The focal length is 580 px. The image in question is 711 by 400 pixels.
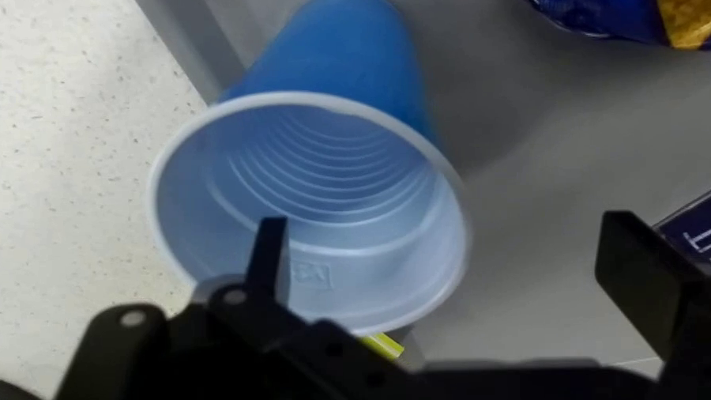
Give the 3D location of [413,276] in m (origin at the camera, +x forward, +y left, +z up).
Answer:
(0.187, -0.018, -0.024)

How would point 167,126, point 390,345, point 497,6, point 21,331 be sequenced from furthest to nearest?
point 21,331 → point 390,345 → point 167,126 → point 497,6

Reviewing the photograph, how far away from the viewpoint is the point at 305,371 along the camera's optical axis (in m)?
0.088

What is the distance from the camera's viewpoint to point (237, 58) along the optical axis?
0.261m

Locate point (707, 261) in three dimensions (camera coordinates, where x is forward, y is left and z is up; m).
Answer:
(0.284, -0.168, -0.029)

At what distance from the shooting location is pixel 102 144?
0.306 m

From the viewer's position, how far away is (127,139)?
0.991 feet

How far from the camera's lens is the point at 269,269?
0.128 m

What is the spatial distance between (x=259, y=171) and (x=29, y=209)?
0.212 m

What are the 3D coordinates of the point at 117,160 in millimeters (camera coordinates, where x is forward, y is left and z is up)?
(312, 131, 22)

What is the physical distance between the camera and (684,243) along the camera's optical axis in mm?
284

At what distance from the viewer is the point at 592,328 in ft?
1.155

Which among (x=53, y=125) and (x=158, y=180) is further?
(x=53, y=125)

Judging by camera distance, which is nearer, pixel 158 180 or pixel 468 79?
pixel 158 180

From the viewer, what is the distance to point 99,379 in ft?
0.294

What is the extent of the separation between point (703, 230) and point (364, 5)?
0.193m

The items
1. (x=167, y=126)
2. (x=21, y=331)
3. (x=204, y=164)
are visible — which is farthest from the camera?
(x=21, y=331)

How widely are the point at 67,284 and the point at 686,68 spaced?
379 mm

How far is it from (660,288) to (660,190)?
17.6 cm

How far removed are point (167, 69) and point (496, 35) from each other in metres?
0.153

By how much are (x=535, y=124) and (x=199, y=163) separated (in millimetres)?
161

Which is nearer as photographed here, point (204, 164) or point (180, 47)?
point (204, 164)

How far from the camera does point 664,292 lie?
0.420ft
